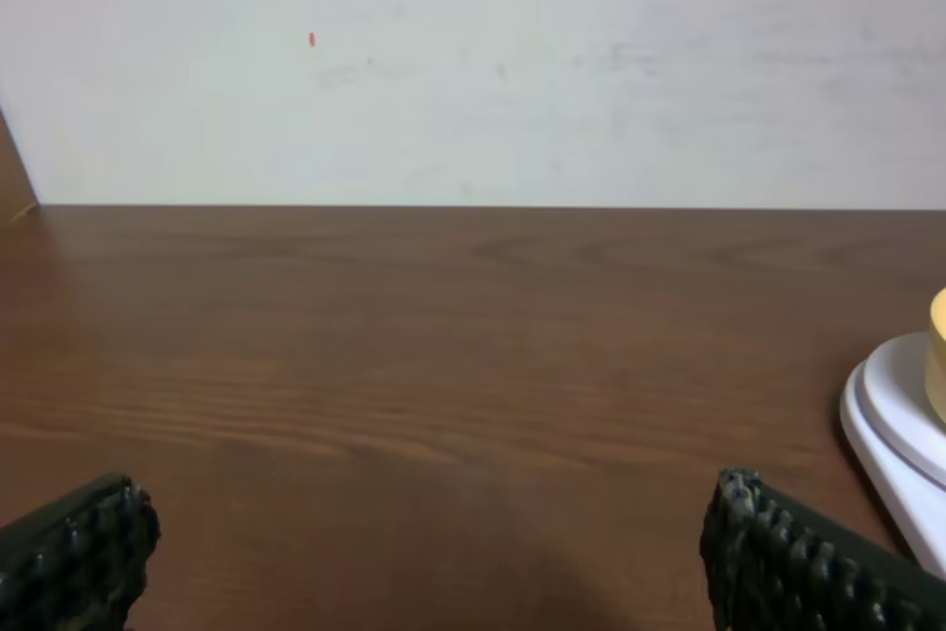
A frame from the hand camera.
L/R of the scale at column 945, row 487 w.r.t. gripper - right
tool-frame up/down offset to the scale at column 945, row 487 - 4 inches down
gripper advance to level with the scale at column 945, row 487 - 5 inches
